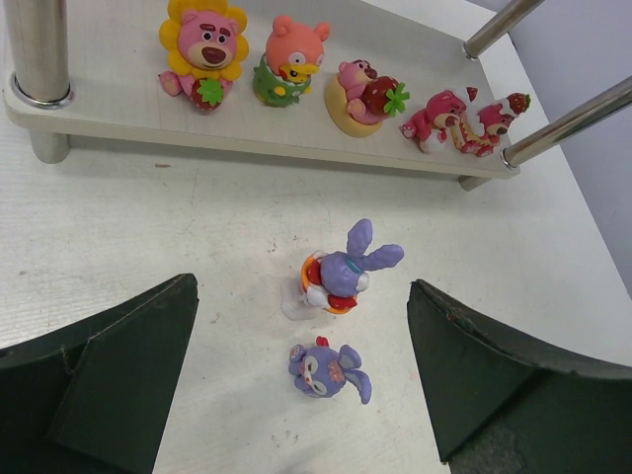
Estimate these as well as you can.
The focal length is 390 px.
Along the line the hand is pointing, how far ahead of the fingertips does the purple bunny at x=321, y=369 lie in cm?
approx. 2.0 cm
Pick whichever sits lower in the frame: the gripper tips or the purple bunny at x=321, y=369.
the purple bunny at x=321, y=369
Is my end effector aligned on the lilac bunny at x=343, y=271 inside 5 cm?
no
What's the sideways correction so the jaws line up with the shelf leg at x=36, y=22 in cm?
left by 12.3 cm
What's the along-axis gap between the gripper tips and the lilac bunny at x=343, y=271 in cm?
approx. 7.6 cm
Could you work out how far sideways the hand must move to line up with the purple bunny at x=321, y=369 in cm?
right by 1.0 cm
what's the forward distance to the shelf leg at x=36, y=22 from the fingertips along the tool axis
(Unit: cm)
approx. 10.4 cm
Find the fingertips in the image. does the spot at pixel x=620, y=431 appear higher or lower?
lower
